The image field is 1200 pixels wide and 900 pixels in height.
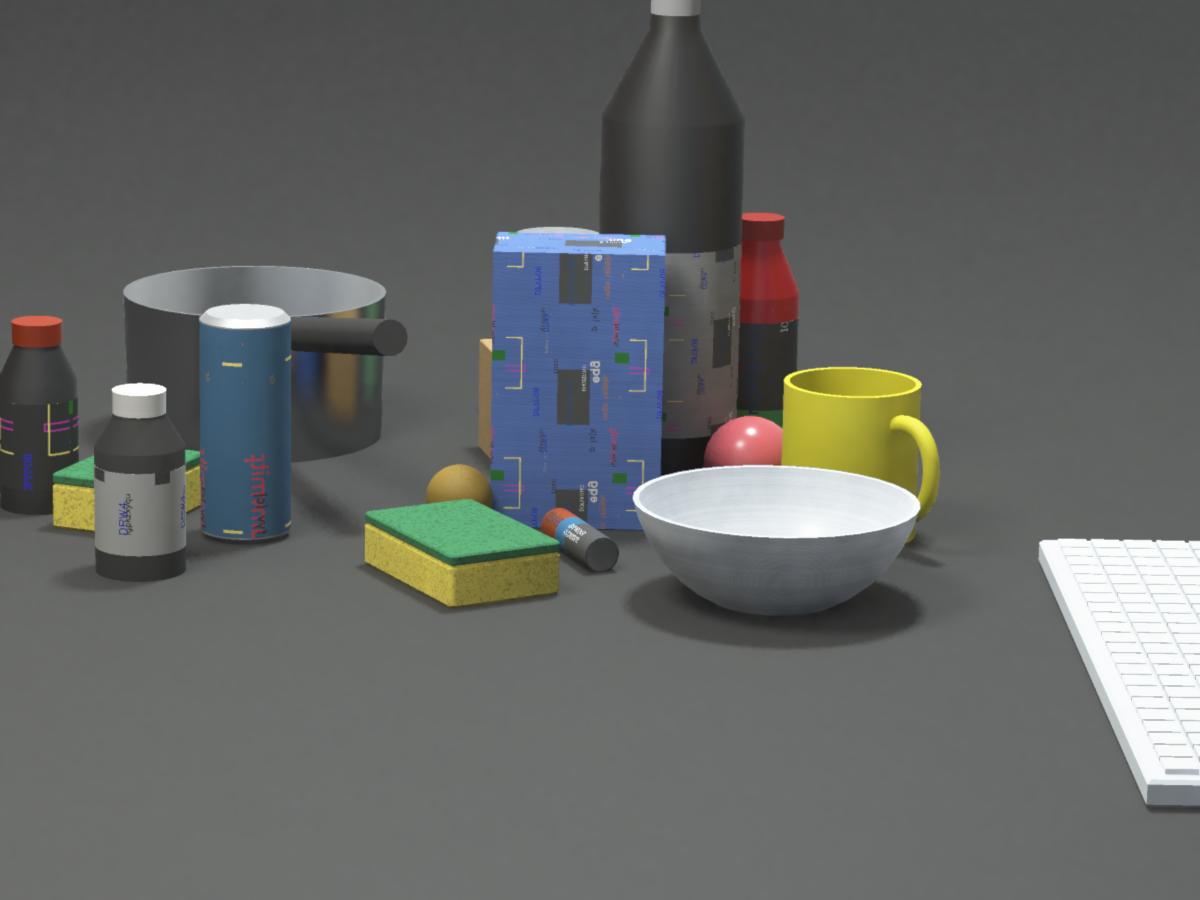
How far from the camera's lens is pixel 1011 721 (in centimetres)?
191.2

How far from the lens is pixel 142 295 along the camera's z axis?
8.158 feet

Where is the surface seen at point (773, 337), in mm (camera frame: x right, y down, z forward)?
(110, -71, 2396)

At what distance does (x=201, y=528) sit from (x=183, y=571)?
79mm

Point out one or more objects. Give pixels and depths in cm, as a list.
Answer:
- battery [580, 540]: 217.1 cm
- can [245, 423]: 219.0 cm

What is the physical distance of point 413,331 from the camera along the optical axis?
9.185 ft

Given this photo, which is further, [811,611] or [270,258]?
[270,258]

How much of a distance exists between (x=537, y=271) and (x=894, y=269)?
35.10 inches

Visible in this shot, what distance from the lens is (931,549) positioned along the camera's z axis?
2.231 m

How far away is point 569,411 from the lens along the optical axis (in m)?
2.242

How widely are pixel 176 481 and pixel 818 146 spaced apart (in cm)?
163.4

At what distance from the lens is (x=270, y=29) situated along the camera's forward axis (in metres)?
4.423

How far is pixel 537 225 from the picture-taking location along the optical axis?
322.9 cm

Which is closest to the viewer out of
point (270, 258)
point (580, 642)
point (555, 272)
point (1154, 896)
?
point (1154, 896)

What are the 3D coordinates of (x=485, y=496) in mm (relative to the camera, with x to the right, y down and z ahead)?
(-68, 27, 2234)

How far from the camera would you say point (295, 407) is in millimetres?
2397

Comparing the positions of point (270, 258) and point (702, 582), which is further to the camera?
point (270, 258)

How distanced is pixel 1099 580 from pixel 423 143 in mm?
1637
